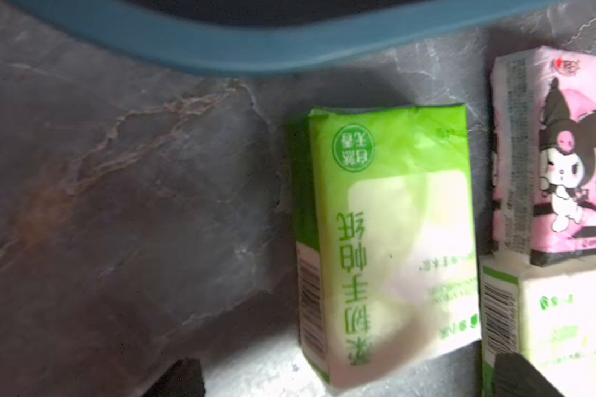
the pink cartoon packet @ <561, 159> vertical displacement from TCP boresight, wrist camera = Up 31 millimeters
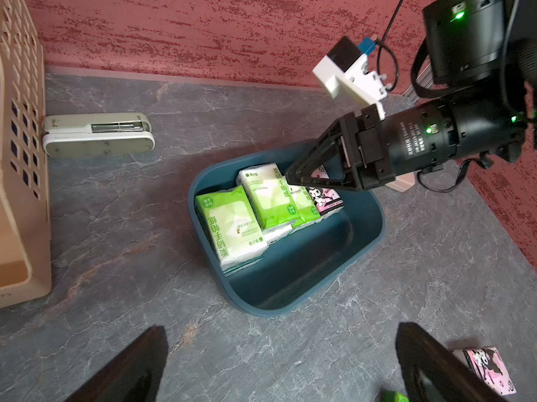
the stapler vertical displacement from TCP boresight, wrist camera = Up 25 millimeters
